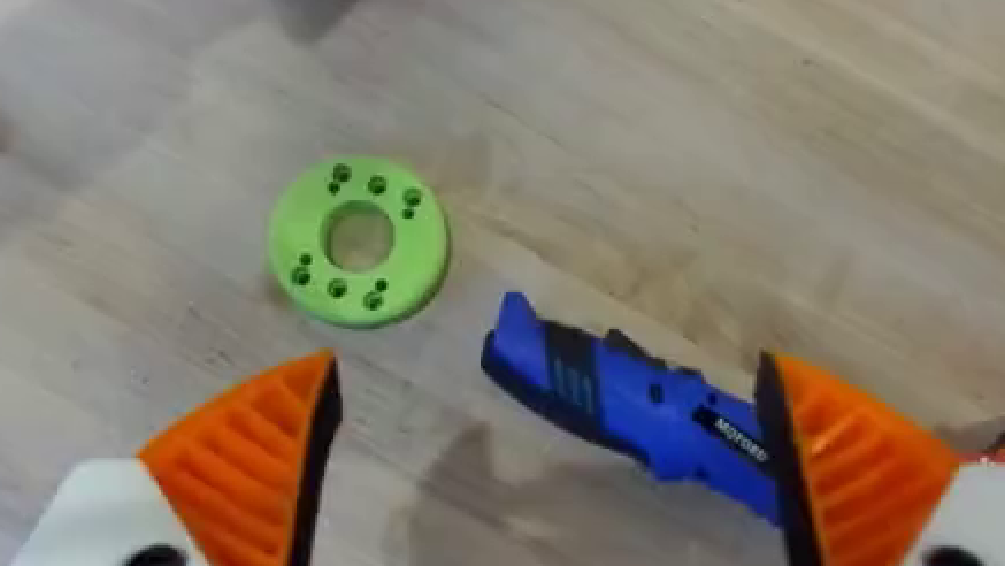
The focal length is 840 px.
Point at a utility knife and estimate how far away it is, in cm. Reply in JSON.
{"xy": [628, 406], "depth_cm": 40.2}
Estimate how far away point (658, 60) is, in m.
0.471
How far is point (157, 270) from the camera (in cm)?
43.5
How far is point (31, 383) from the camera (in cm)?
42.2
